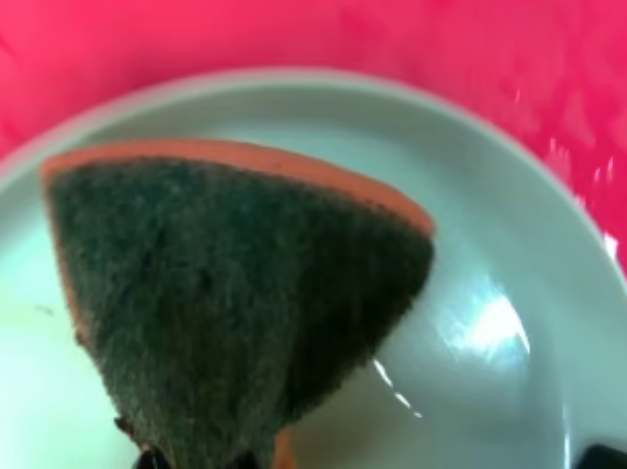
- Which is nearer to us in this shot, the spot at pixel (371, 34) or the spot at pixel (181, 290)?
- The spot at pixel (181, 290).
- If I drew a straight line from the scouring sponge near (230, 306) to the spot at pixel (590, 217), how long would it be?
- 0.124 meters.
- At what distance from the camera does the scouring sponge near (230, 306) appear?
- 0.086 meters.
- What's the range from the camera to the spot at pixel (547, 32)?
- 0.174 meters.
